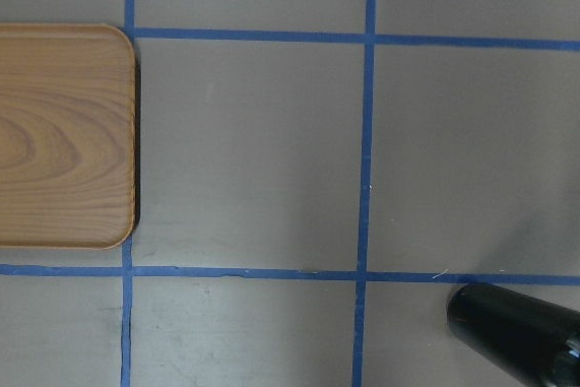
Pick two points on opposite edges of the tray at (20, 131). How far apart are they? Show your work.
Real size ≈ 22.1 cm
Edge pixels: (34, 24), (34, 246)
Size in the image = 246 - 24 = 222 px
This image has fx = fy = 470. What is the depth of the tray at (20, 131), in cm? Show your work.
Depth = focal length × real size / size in the image = 470 × 22.1 / 222 = 46.8 cm
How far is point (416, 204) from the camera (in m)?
0.482
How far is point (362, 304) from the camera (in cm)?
48.7
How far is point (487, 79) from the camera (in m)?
0.474
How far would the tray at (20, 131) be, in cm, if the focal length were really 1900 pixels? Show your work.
Depth = focal length × real size / size in the image = 1900 × 22.1 / 222 = 189.1 cm
